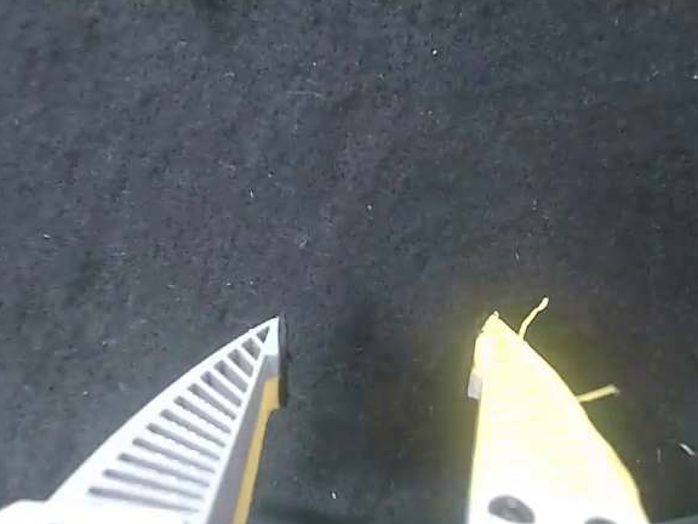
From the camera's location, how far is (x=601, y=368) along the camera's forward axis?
147mm

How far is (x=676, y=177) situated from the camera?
153mm

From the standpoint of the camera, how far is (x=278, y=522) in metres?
0.143

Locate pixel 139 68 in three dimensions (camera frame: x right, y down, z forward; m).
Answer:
(-0.061, -0.056, 0.160)

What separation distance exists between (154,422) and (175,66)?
0.110 meters

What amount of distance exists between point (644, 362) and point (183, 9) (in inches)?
6.37

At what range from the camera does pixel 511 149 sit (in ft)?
0.509

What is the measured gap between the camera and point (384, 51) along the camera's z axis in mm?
160

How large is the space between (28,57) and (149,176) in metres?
0.052

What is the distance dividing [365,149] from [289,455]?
0.086 m

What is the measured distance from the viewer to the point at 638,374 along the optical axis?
0.146 metres

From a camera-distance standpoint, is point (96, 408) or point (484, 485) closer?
point (484, 485)

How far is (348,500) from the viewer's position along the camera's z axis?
0.470ft

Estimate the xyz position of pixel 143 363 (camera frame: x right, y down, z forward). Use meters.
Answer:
(-0.056, 0.027, 0.149)

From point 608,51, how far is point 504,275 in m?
0.072

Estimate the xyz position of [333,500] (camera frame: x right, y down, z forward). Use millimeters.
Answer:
(-4, 61, 143)

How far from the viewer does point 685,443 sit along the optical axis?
144mm

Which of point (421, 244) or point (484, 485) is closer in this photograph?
point (484, 485)

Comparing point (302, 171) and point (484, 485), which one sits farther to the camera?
point (302, 171)

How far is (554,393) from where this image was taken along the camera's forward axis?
0.097 meters
